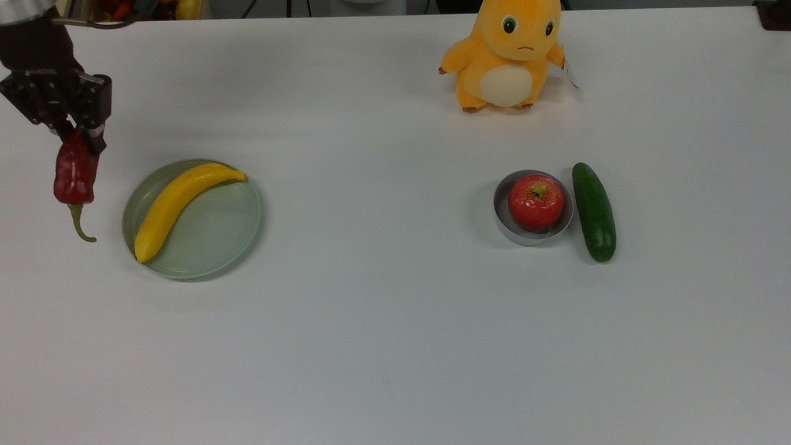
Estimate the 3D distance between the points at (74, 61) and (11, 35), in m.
0.07
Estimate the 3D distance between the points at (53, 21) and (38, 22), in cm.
1.6
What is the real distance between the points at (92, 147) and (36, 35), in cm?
15.2
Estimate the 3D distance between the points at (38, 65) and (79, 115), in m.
0.08
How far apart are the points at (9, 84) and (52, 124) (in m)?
0.06
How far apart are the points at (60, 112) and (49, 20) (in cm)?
13.0
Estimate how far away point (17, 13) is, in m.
0.60
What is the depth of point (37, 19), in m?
0.65
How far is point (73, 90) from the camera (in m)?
0.68
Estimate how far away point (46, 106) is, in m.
0.70
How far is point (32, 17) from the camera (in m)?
0.62
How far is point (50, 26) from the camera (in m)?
0.65
